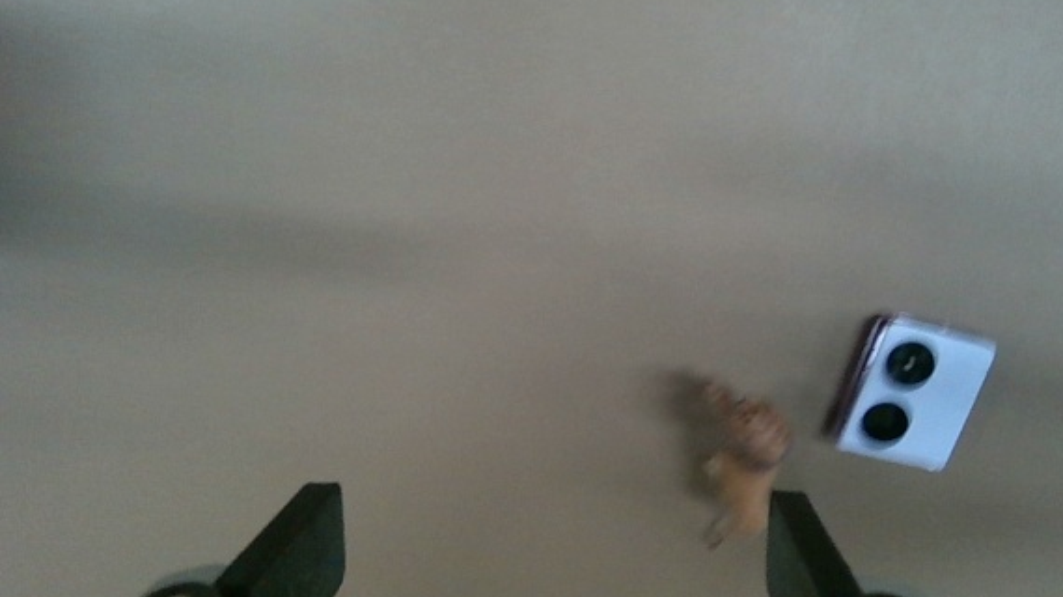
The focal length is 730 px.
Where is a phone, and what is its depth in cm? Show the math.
Location: (914, 381)
Opposite edges: (883, 458), (937, 323)
Apparent span = sqrt((937 - 883)^2 + (458 - 323)^2) = 145 px
Physical span: about 8.8 cm
Depth = focal length * physical span / apparent span = 730 * 8.8 / 145 = 44.3 cm
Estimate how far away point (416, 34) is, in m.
0.36
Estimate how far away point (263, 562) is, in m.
0.12
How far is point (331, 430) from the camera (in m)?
0.41
